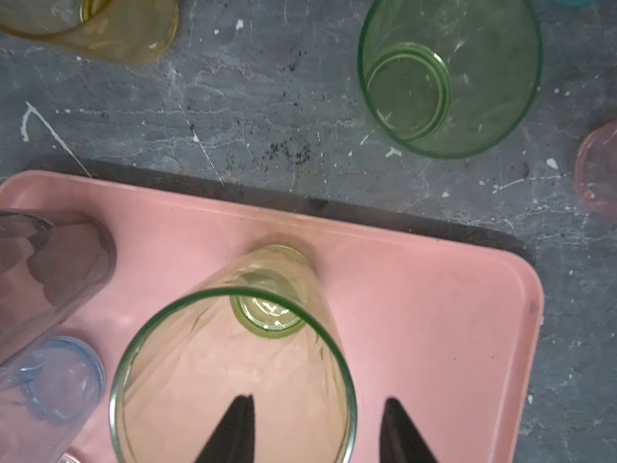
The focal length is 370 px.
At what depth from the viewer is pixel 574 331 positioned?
0.274 meters

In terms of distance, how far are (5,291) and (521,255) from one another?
0.984ft

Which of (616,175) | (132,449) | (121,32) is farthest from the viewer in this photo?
(616,175)

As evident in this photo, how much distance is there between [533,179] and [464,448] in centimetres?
19.0

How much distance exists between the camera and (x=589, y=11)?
0.240m

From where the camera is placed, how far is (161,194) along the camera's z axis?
0.811 ft

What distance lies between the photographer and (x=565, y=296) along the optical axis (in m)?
0.270

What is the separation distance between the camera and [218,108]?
253mm

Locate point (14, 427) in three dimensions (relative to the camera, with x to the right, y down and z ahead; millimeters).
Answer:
(-153, 95, 206)

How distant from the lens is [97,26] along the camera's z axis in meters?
0.167

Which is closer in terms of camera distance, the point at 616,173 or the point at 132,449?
the point at 132,449

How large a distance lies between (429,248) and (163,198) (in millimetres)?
187

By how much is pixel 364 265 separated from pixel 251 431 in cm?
18.0

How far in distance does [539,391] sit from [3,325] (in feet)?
1.083

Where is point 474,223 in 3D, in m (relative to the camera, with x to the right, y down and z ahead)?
(0.118, -0.006, 0.262)

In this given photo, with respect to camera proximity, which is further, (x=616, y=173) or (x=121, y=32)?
(x=616, y=173)

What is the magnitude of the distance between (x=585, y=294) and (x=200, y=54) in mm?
316

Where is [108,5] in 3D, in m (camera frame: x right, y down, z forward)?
(-0.089, -0.095, 0.161)

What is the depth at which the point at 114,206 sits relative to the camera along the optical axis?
0.261m

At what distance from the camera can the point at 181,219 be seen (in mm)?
262

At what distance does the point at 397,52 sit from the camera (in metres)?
0.241

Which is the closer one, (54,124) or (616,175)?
(616,175)

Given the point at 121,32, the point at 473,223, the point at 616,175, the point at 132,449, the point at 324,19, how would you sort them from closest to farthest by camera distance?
the point at 132,449 < the point at 121,32 < the point at 616,175 < the point at 324,19 < the point at 473,223
